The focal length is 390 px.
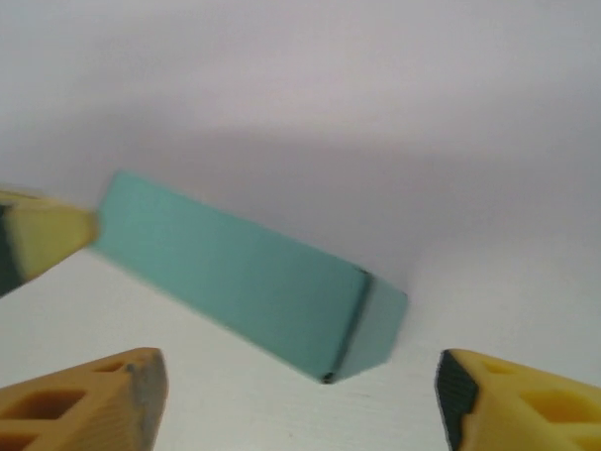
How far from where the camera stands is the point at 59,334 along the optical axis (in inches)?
12.62

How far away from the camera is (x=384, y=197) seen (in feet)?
0.809

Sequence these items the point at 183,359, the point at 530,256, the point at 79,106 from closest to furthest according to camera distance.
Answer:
the point at 530,256 → the point at 183,359 → the point at 79,106

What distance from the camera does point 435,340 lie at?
21.6cm

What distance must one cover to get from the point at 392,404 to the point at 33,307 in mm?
315

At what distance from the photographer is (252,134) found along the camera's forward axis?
29.7 centimetres

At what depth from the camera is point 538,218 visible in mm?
212

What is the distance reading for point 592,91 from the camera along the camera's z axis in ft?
0.711

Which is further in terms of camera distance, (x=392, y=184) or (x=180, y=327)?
(x=180, y=327)

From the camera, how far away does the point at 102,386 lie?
7.2 cm

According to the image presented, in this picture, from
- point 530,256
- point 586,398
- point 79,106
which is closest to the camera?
point 586,398

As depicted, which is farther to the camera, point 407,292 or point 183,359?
point 183,359

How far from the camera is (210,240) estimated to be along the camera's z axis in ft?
0.522

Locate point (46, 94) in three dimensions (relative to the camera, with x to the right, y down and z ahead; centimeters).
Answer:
(-27.4, -14.1, 41.1)

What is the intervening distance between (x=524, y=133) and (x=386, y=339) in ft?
0.473

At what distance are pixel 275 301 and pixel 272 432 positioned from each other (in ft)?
0.451

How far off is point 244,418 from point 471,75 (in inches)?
10.31

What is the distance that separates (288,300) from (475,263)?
13.0 cm

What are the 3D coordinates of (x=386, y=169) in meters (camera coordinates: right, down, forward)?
(0.056, -0.037, 0.251)

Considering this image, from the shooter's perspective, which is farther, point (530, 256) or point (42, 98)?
point (42, 98)

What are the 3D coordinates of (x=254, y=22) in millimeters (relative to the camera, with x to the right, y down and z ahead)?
(-39, -172, 324)

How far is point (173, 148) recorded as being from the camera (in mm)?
324

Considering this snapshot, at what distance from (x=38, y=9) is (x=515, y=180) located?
0.554m
